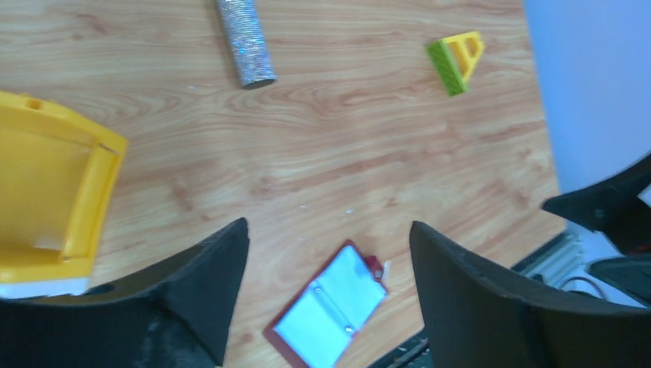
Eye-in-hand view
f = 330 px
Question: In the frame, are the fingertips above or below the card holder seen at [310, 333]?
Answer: The fingertips appear above the card holder seen at [310, 333] in the frame.

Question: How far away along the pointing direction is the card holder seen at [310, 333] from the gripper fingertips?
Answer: 34 mm in the pointing direction.

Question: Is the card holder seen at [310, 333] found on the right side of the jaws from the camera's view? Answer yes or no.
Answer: no

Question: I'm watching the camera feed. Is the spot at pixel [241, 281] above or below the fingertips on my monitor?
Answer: The spot at pixel [241, 281] appears below the fingertips in the image.

